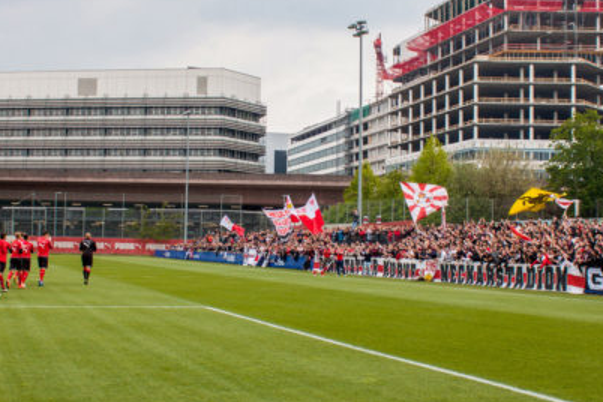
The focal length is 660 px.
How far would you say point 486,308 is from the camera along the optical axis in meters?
19.3

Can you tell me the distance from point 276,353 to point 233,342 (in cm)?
125

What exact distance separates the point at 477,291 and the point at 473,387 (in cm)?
1935

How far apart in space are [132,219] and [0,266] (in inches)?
2361

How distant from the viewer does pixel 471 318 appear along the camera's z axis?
16348 mm

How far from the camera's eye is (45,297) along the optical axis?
1912 cm

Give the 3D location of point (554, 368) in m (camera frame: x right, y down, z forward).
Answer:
(3.61, 2.41, 9.77)

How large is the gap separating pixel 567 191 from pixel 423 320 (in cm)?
6535

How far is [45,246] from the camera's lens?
25076 mm

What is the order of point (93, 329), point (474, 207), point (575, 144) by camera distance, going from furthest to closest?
point (575, 144), point (474, 207), point (93, 329)

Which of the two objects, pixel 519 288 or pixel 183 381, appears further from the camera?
pixel 519 288

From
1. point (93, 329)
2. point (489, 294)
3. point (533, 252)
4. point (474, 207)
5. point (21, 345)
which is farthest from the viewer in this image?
point (474, 207)

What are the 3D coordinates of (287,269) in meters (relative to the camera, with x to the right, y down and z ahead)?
(-1.08, 5.08, 49.11)

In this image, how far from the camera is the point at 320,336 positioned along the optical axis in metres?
12.4

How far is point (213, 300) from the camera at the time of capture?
19.8 m

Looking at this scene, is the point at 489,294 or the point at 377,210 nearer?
the point at 489,294

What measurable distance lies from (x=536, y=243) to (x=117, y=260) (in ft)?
120

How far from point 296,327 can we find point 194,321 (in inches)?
90.0

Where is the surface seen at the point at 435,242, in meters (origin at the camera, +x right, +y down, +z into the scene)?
(7.72, 2.42, 39.16)

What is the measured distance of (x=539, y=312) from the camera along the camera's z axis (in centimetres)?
1835

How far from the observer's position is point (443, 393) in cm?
776

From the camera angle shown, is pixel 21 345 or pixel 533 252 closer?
pixel 21 345

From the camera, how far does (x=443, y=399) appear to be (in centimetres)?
745
